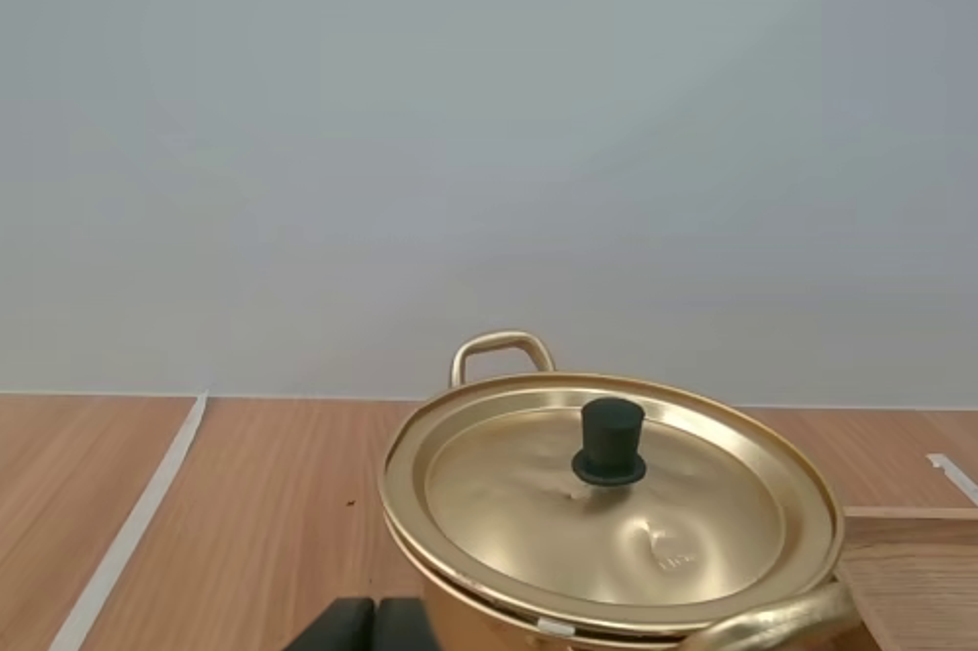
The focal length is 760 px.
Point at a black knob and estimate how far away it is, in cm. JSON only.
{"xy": [611, 444], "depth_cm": 27.2}
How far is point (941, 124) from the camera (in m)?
0.412
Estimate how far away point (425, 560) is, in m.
0.246
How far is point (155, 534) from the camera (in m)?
0.369
